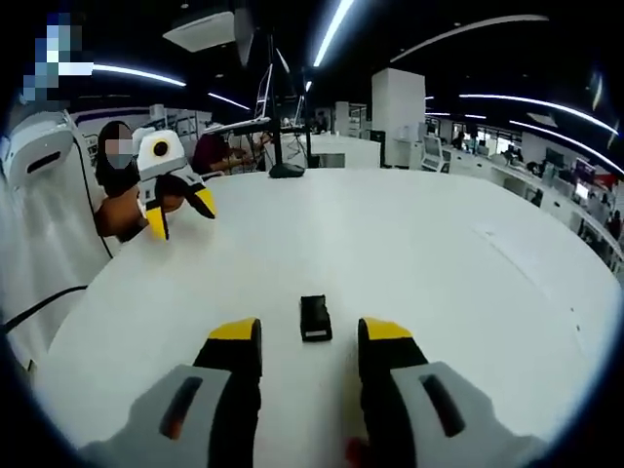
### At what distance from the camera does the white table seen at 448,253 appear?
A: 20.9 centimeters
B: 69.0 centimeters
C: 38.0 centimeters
A: 20.9 centimeters

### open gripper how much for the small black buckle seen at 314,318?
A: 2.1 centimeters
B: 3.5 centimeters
A: 2.1 centimeters

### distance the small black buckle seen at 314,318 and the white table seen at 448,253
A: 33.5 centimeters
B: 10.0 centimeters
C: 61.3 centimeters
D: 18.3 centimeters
D: 18.3 centimeters

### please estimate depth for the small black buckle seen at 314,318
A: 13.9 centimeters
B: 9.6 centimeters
A: 13.9 centimeters

